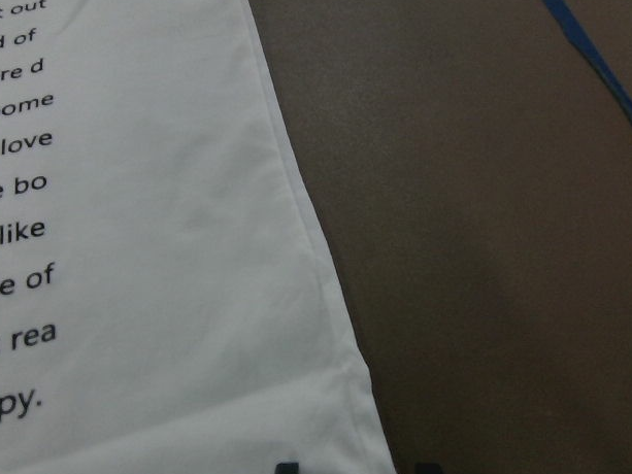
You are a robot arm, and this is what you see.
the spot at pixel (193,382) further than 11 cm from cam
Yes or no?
Yes.
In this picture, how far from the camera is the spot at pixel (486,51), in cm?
About 22.5 cm.
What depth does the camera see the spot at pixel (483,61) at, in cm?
About 22.2 cm.
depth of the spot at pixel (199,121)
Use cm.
About 21.2 cm.
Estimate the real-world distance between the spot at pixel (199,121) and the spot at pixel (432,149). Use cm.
About 10.3 cm.
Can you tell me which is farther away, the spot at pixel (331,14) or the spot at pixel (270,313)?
The spot at pixel (331,14).
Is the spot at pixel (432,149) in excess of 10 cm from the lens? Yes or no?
Yes.
